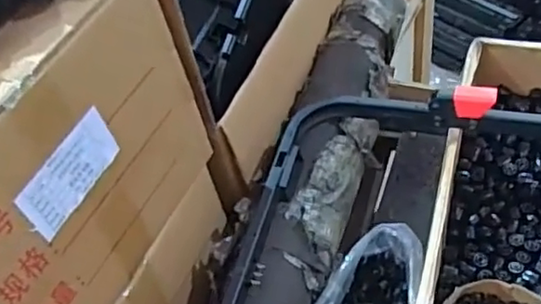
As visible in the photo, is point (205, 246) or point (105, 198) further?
point (205, 246)

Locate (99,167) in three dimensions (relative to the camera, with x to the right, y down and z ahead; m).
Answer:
(-0.154, 0.016, 0.606)

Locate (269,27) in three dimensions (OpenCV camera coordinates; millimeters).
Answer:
(1, -167, 882)

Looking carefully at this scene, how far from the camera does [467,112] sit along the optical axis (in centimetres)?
79.6

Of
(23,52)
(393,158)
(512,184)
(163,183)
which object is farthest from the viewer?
(393,158)

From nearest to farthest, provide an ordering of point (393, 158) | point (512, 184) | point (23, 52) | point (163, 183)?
point (23, 52)
point (163, 183)
point (512, 184)
point (393, 158)

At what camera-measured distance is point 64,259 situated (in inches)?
23.34

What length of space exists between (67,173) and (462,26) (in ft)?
5.45

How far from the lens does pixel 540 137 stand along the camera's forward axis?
91.9 centimetres

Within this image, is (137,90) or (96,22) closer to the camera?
(96,22)

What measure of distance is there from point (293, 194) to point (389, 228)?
13.4 centimetres

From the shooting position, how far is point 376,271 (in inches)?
32.58

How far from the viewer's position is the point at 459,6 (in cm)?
201.0

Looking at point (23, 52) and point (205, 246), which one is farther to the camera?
point (205, 246)

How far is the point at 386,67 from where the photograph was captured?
38.13 inches

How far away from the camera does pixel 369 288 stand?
32.43 inches

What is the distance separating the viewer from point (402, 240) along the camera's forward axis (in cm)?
80.7

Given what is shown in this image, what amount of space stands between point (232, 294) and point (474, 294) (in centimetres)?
33.6

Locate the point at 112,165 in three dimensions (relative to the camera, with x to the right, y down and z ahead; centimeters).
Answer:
(-14.7, 1.5, 62.5)

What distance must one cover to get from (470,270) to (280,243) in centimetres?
27.7

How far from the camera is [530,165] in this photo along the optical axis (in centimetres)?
90.6

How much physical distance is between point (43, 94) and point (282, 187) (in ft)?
1.10

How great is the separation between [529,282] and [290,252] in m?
0.33
